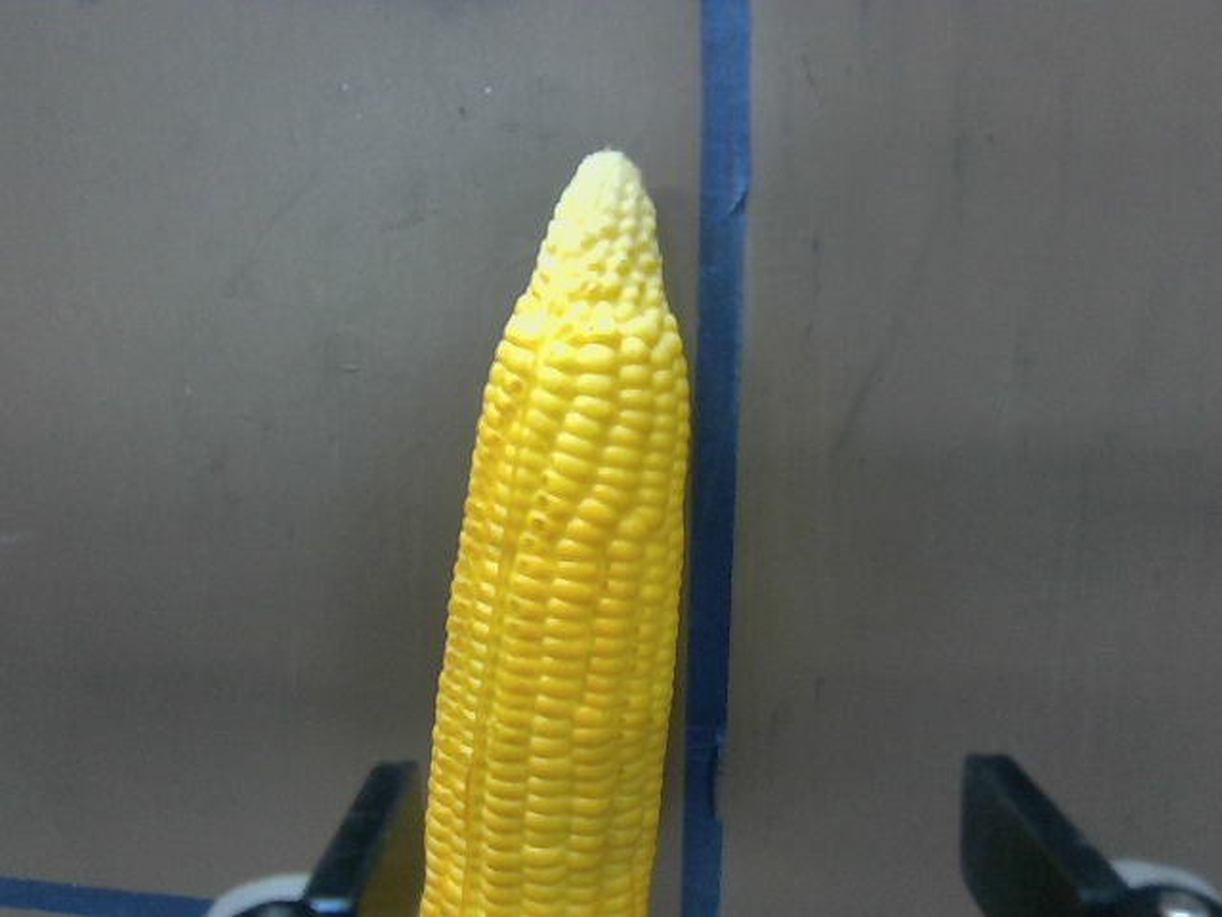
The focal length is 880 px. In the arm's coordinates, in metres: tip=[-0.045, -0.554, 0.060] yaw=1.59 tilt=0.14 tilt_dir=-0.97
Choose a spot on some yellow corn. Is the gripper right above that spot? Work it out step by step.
Yellow corn: pixel (558, 673)
Spot straight below the gripper: (692, 661)
Gap right in the image ≈ -0.024 m
Gap up in the image ≈ 0.015 m
Image right, in the arm's axes = (cos(yaw), sin(yaw)) = (cos(1.59), sin(1.59)) = (-0.019, 1.000)
Image up, in the arm's axes = (-sin(yaw), cos(yaw)) = (-1.000, -0.019)
Move = gap right * image right + gap up * image up = -0.024 * (-0.019, 1.000) + 0.015 * (-1.000, -0.019) = (-0.015, -0.024) m
Goal = tip + move = (-0.045, -0.554) + (-0.015, -0.024) = (-0.060, -0.578) m
Distance to move = sqrt((-0.015)^2 + (-0.024)^2) = 0.028 m
Lined up (within 0.02 m)? 0.028 >= 0.02, so no
